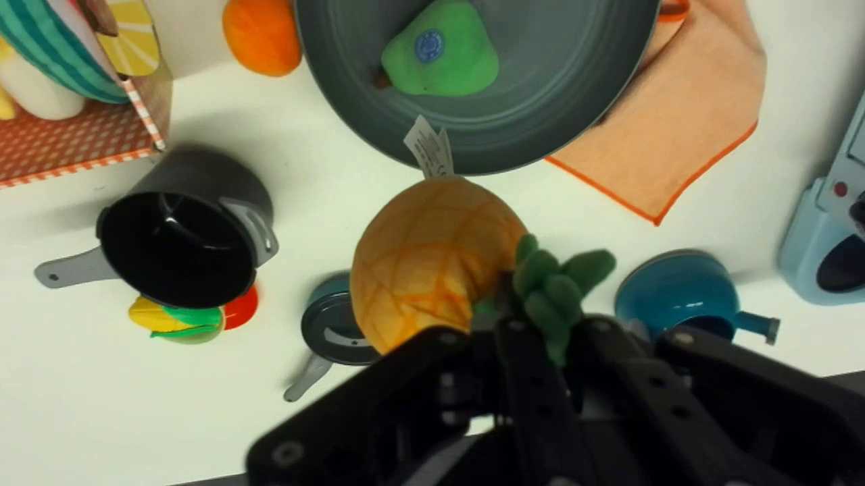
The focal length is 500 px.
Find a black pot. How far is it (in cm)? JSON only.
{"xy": [184, 231], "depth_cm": 45.7}
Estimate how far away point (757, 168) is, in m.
0.479
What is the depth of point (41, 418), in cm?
61.4
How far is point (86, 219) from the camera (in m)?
0.450
